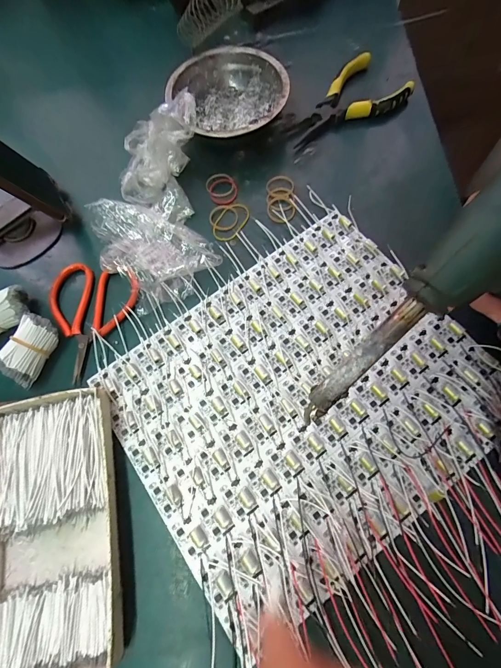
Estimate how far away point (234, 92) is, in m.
0.324
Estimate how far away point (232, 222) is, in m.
0.318
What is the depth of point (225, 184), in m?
0.331
